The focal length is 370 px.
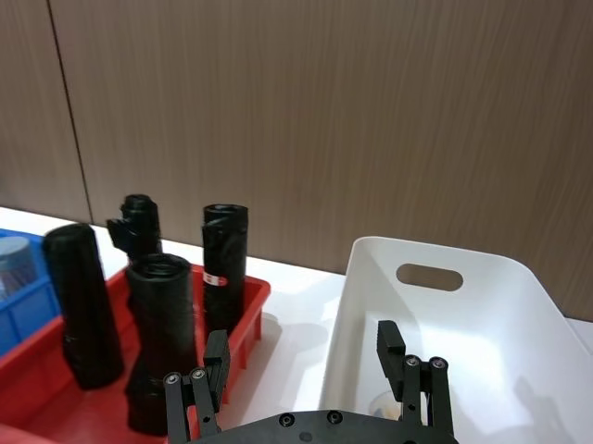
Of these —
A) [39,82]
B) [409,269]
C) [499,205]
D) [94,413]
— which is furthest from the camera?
[39,82]

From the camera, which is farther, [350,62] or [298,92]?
[298,92]

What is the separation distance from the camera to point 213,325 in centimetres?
39.2

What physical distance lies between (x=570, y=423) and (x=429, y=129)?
327 millimetres

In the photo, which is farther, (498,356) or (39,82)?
(39,82)

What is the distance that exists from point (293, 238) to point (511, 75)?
35.5 cm

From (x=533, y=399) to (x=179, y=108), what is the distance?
0.553 m

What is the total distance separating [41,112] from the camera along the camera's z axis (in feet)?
1.985

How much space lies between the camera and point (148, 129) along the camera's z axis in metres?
0.568

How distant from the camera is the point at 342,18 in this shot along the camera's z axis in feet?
1.430

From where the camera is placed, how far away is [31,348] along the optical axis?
0.313m

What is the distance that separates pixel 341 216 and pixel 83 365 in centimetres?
36.2

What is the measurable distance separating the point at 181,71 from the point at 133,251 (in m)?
0.278

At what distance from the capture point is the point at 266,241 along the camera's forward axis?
592 millimetres

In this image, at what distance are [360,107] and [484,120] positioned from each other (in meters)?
0.148

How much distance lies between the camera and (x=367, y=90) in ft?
1.506

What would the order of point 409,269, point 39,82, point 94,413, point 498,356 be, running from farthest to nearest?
point 39,82
point 409,269
point 498,356
point 94,413

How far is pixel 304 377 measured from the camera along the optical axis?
0.386 m

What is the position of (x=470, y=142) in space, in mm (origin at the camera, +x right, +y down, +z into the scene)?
(216, -99, 448)

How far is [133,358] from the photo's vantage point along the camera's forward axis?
391 mm

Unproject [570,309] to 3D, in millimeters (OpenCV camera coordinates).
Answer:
(372, 117, 488)

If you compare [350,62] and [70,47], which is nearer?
[350,62]

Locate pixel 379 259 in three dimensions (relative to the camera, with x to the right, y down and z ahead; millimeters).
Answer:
(103, 45, 443)
